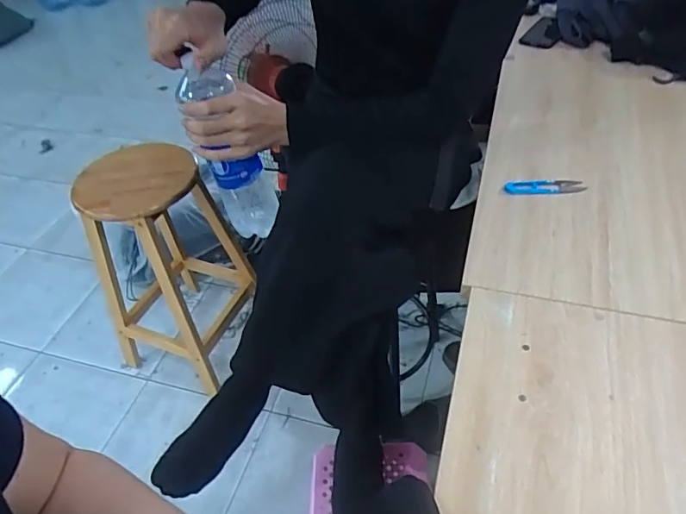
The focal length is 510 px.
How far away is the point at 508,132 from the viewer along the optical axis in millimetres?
865

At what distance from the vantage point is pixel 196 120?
70.8cm

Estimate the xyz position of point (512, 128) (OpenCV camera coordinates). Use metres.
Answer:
(0.290, -0.219, 0.868)

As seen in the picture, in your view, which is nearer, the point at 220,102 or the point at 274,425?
the point at 220,102

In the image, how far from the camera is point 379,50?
105.9 centimetres

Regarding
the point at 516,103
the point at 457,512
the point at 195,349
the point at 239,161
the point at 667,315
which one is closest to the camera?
the point at 457,512

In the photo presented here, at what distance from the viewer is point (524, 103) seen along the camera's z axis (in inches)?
35.39

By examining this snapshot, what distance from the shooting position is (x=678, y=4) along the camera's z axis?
0.944m

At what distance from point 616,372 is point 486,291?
0.168m

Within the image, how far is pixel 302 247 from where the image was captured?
892mm

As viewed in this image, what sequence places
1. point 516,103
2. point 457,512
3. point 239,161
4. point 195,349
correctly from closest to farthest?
point 457,512
point 239,161
point 516,103
point 195,349

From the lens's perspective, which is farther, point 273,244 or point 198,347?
point 198,347

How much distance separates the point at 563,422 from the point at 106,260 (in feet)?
3.532

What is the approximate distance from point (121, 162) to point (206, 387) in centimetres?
64.9

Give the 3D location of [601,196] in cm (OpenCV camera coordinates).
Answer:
(38.5, -9.1, 75.6)

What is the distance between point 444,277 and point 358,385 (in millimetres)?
806

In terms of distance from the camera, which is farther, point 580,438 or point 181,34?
point 181,34

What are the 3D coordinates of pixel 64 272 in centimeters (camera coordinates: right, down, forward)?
(-96.9, 5.5, 176.4)

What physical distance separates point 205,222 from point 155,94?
1275mm

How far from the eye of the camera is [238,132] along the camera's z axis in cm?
71.7

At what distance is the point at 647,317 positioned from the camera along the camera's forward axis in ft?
1.951

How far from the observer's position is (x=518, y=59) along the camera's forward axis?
3.376ft

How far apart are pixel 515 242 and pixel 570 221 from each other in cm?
9.4
